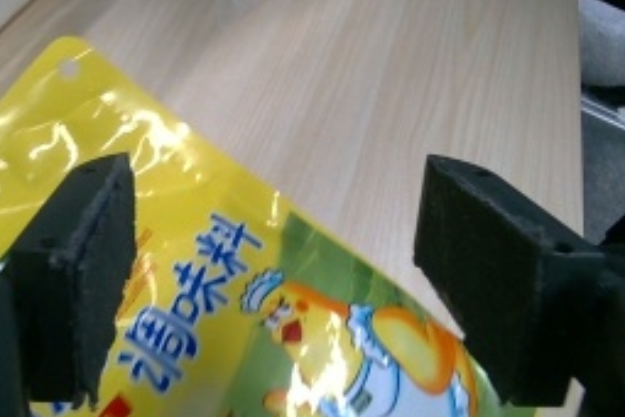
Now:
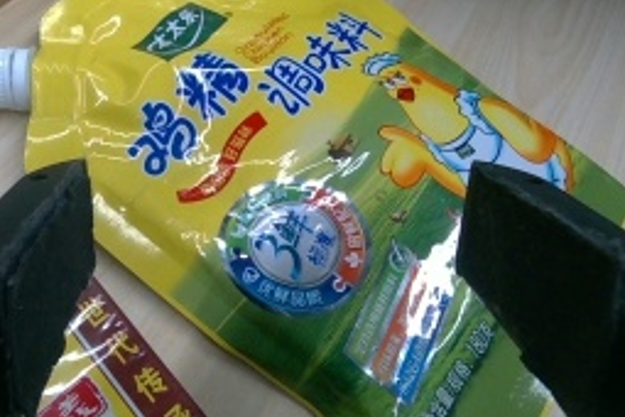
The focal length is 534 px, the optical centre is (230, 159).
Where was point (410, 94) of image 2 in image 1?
[296, 331]
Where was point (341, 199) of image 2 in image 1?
out of view
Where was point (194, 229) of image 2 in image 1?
out of view
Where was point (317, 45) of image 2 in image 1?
[186, 278]
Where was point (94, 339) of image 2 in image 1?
out of view
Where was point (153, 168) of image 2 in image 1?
out of view
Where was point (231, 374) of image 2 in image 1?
out of view
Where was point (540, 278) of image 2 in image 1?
on the gripper
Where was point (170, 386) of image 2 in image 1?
out of view
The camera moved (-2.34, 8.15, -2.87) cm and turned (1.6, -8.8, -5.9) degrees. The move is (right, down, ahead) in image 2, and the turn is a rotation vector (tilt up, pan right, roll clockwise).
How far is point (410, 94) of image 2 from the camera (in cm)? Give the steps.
Match in image 1: (296, 331)
Lens distortion: small
Corrected for the turn = (296, 331) rotated by (-1.6, 8.8, 5.9) degrees = (363, 363)
Disparity in y = 363 − 94 = 269 px
Pixels from centre = 363 − 159 = 204 px
Depth = (focal length × move down − pixels from centre × move ahead) ÷ disparity = (534 × 8.15 − 204 × (-2.87)) ÷ 269 = (4352.1 − (-585.48)) ÷ 269 = 4937.58 ÷ 269 = 18.4 cm
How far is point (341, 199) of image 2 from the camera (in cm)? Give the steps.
Match in image 1: out of view, so can't triangulate
Estimated depth ≈ 15.9 cm
